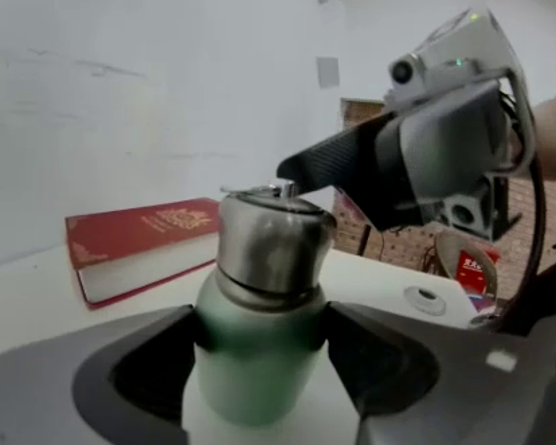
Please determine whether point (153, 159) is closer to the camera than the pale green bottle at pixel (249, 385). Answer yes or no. No.
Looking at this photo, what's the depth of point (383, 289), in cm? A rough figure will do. I'd say 27 centimeters.
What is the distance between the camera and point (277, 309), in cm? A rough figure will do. 9 centimeters from the camera.
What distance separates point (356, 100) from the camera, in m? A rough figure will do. 1.32 meters from the camera.
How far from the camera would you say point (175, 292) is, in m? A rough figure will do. Roughly 0.21 meters.
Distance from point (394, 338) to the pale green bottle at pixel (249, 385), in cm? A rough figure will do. Estimated: 8 centimeters.
